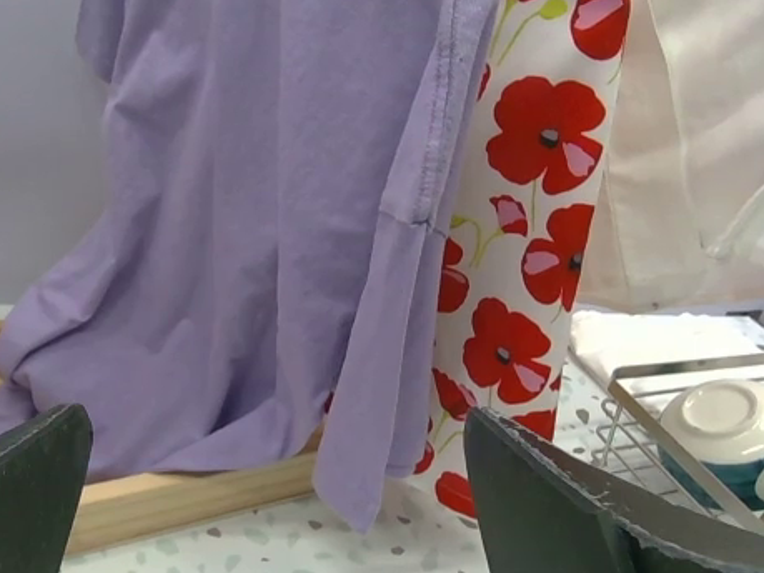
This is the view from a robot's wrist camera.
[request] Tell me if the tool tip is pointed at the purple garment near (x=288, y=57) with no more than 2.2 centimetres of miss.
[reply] no
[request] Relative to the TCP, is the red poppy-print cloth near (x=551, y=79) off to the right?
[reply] yes
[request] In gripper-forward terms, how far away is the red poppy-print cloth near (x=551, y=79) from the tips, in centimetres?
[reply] That'd be 21.9 centimetres.
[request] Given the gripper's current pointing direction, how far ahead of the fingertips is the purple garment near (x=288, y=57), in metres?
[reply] About 0.255 metres.
